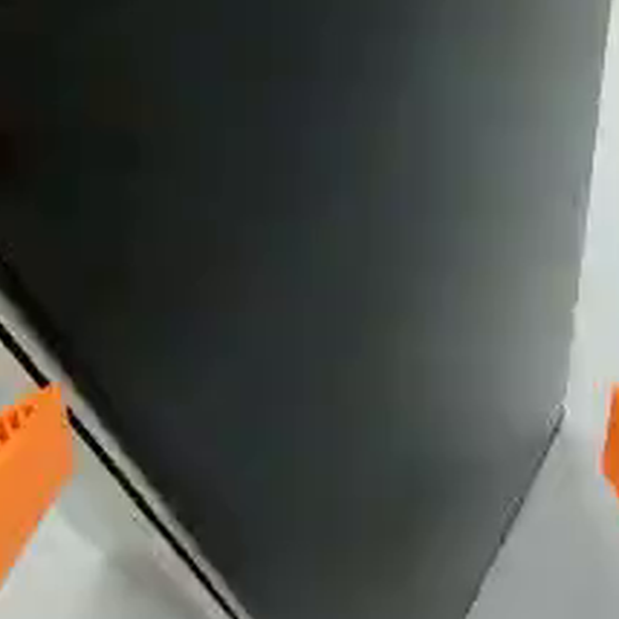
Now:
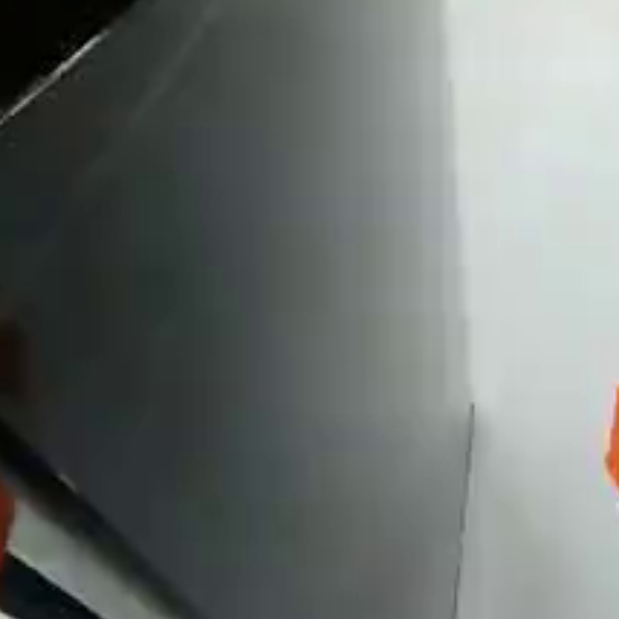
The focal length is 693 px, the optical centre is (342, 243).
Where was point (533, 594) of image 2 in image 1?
[608, 613]
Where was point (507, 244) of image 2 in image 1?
[612, 261]
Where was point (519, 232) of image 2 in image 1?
out of view
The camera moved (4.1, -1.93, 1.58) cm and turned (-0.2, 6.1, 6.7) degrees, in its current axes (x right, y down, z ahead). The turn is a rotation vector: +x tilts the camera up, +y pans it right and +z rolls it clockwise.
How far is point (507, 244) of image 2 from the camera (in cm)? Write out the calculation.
Match in image 1: (612, 261)
Lens distortion: small
Without the rotation = (612, 261) rotated by (0.2, -6.1, -6.7) degrees = (530, 232)
Parallax in x = 530 - 507 = 23 px
Pixels from centre = 530 - 342 = 188 px
Depth = (focal length * move right - pixels from centre * move ahead) / parallax = (693 * 4.1 - 188 * 1.58) / 23 = (2841.3 - 297.04) / 23 = 2544.26 / 23 = 110.6 cm
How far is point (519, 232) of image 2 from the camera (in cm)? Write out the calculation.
Match in image 1: out of view, so can't triangulate
Depth ≈ 109.9 cm
